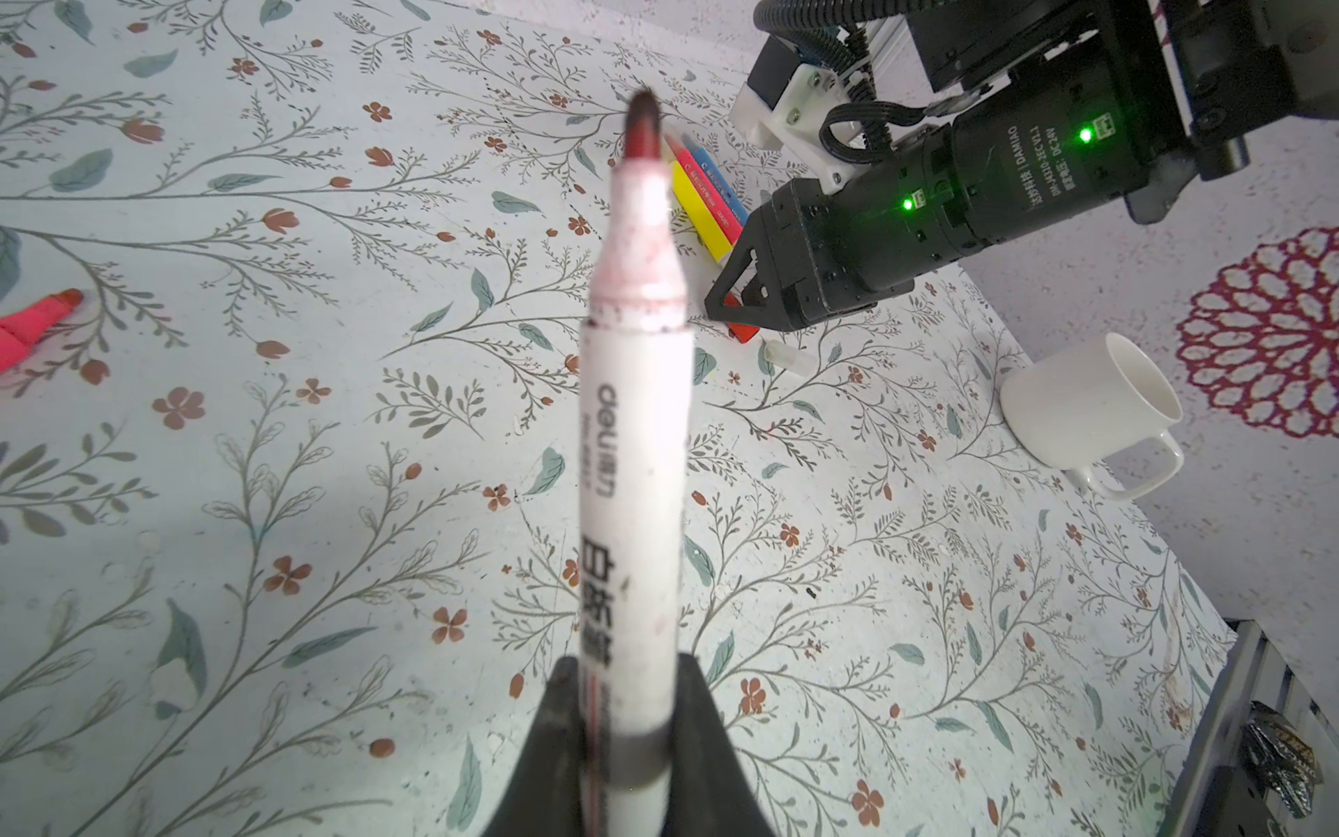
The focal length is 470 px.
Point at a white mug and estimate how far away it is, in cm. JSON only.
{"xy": [1090, 399], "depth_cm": 38.6}
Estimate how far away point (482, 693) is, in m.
0.187
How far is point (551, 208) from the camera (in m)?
0.327
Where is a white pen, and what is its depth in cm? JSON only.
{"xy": [634, 333], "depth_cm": 5.5}
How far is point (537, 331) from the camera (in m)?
0.276
